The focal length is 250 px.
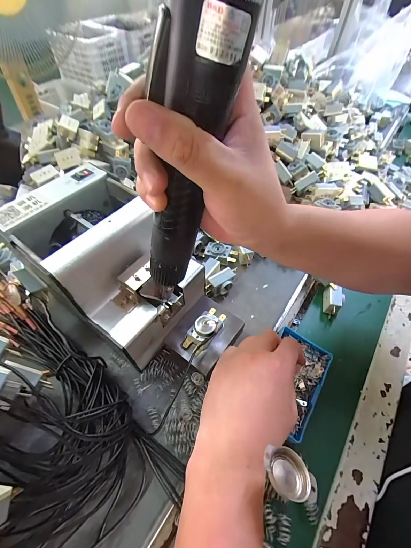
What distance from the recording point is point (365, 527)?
0.247 metres

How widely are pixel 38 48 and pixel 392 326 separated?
235.2 centimetres

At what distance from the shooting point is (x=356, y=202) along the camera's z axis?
41.9 centimetres

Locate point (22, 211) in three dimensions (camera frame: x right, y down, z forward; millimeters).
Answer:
(-181, -62, 252)

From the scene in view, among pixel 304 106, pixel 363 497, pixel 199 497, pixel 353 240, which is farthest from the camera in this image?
pixel 304 106

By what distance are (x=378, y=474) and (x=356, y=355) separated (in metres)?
0.129

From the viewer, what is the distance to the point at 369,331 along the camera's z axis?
1.202ft

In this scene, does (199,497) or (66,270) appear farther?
(66,270)

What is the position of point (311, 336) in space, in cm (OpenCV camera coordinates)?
(15.2, 9.0, 36.3)

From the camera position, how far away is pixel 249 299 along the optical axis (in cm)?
36.3

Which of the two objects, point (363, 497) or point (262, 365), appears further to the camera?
point (363, 497)

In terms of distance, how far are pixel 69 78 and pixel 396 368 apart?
2320mm

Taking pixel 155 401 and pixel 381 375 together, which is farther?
pixel 381 375

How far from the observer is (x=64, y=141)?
435 millimetres

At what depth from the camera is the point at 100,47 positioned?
1450mm

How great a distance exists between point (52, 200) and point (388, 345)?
0.456 m

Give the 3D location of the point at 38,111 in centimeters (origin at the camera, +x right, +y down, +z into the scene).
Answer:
(-58.3, -56.7, 88.7)

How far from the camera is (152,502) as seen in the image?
23.4cm

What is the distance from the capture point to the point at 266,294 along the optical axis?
368 mm

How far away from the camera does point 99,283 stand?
0.850 feet

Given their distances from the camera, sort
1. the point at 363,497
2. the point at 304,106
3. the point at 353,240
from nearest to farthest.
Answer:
1. the point at 353,240
2. the point at 363,497
3. the point at 304,106

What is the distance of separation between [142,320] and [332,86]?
73.1cm

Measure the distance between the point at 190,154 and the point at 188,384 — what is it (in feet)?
0.804
